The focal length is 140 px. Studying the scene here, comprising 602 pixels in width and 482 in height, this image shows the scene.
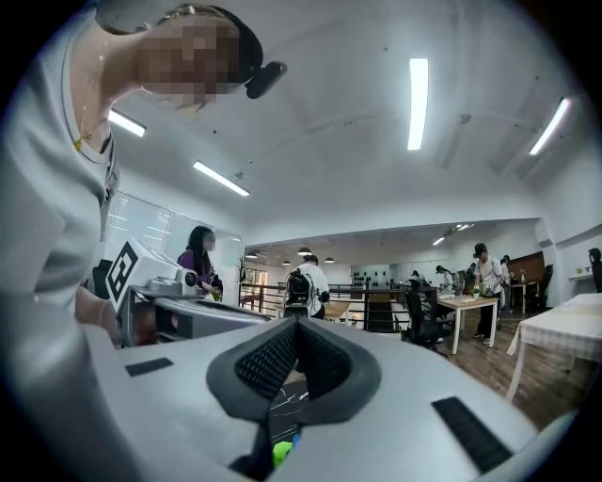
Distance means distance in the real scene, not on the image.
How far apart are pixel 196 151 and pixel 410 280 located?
14.374ft

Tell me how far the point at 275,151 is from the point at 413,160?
2.699 metres

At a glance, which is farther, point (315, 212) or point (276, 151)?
point (315, 212)

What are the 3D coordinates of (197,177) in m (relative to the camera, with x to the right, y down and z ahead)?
(-2.358, -1.594, 2.638)

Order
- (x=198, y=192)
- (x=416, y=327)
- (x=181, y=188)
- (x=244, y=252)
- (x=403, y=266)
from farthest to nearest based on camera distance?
(x=403, y=266) → (x=244, y=252) → (x=198, y=192) → (x=181, y=188) → (x=416, y=327)

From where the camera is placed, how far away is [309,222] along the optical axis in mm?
3063

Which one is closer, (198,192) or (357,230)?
(357,230)

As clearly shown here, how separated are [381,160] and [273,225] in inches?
109.67

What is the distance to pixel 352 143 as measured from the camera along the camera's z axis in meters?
2.065

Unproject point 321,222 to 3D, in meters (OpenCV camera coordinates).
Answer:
(0.441, -0.516, 2.948)

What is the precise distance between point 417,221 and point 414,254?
282.7cm

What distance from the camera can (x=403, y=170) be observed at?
92.57 inches

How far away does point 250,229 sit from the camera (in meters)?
3.869

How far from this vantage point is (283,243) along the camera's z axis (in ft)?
11.153

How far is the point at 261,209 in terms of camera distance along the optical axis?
3790mm

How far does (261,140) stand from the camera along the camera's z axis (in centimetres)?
219.6

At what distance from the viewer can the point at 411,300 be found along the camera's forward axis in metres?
1.545
